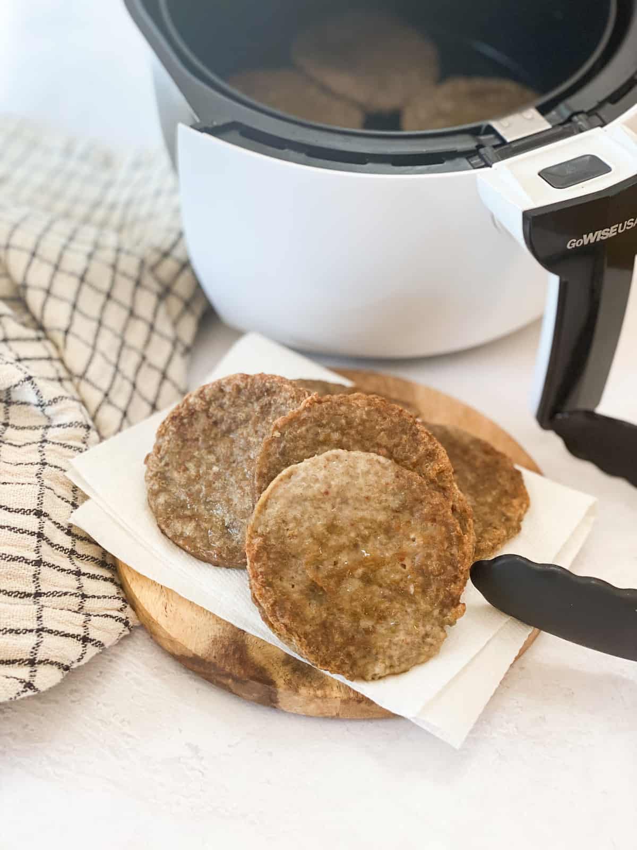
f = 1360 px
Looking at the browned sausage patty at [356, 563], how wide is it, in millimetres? 95 millimeters.
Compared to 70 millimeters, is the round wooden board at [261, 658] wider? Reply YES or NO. YES.
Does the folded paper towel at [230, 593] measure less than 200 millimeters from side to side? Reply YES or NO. YES.
